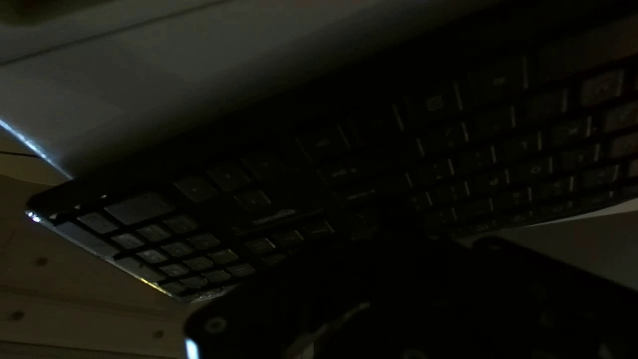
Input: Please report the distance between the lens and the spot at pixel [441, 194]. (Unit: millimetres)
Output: around 184 mm
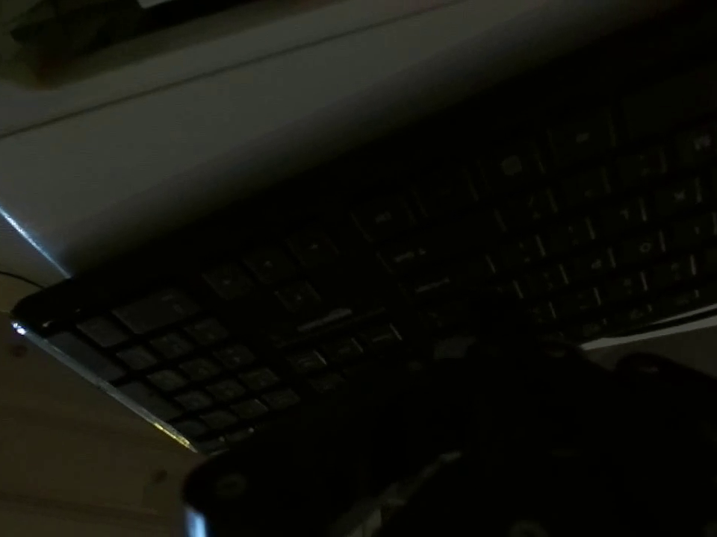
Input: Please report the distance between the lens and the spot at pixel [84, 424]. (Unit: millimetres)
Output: around 1435 mm
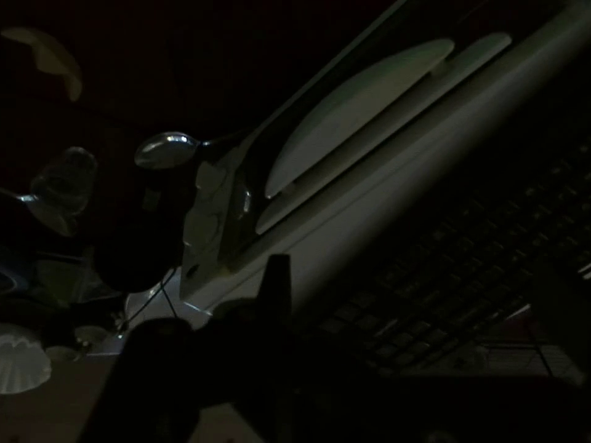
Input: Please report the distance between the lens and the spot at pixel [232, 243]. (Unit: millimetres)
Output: around 346 mm
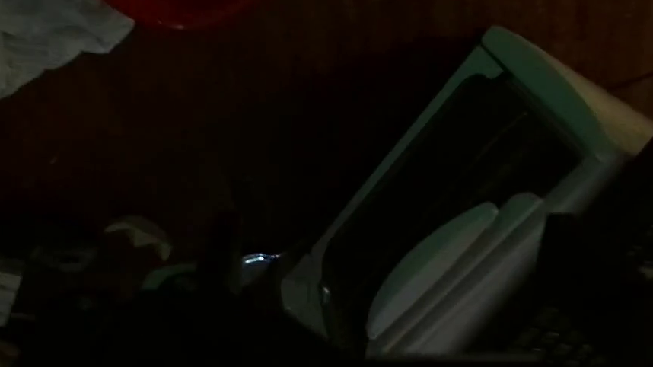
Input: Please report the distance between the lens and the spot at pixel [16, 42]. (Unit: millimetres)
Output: around 422 mm
